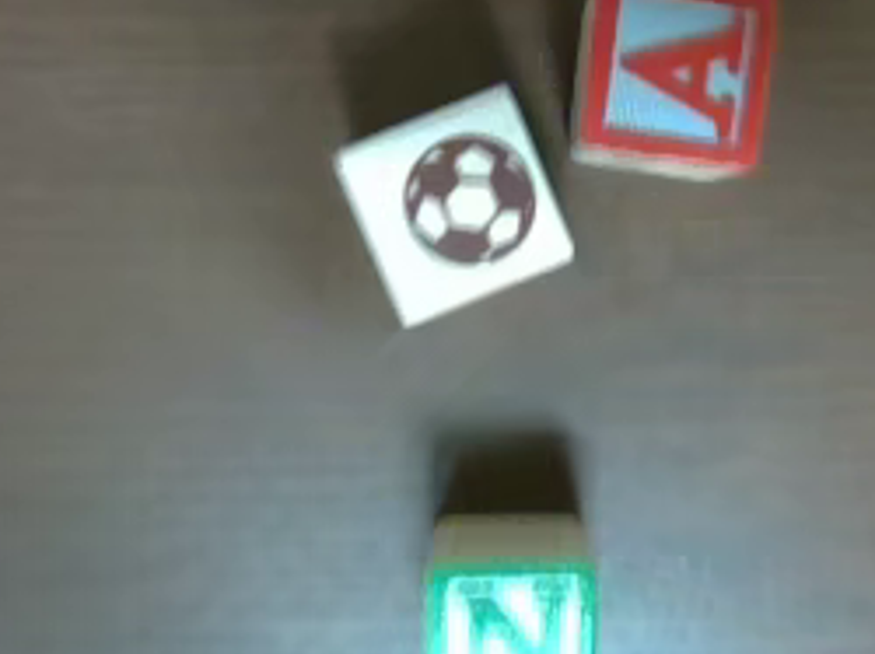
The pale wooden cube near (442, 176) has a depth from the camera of 183 mm.
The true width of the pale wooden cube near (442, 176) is 30 mm.
